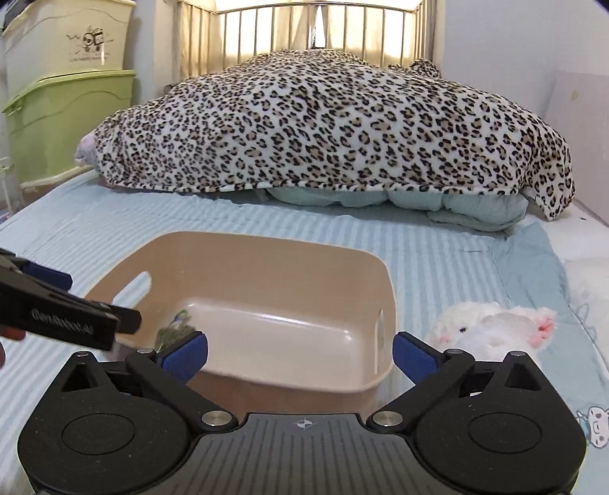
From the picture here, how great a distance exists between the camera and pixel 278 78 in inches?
24.85

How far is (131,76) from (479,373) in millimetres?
1723

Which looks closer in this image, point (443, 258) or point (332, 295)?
point (332, 295)

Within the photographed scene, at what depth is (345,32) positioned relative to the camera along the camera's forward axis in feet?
4.831

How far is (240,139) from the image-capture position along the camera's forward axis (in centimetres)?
64.0

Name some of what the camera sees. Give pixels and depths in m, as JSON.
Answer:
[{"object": "metal headboard", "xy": [317, 30], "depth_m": 1.512}, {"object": "packet", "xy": [175, 328], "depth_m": 0.344}, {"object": "leopard-print blanket", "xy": [325, 123], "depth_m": 0.588}, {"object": "white plush toy", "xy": [495, 328], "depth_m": 0.198}, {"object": "basket", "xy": [243, 243], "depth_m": 0.357}]

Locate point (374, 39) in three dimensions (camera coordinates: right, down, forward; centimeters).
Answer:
(44.0, -133.6, 146.3)

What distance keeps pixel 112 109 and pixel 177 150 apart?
84.9 cm

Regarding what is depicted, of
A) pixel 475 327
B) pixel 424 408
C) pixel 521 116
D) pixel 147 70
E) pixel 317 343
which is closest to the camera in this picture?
pixel 424 408

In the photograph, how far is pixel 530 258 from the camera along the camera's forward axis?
0.490 metres

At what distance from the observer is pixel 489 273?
482 millimetres

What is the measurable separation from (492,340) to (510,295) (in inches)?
12.72

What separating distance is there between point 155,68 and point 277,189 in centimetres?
122.0

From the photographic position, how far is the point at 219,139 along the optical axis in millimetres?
651

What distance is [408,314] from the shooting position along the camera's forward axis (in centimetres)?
38.8

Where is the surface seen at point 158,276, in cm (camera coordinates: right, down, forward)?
(-19.6, 3.7, 35.2)

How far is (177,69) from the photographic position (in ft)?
4.446

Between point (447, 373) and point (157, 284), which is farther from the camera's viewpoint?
point (157, 284)
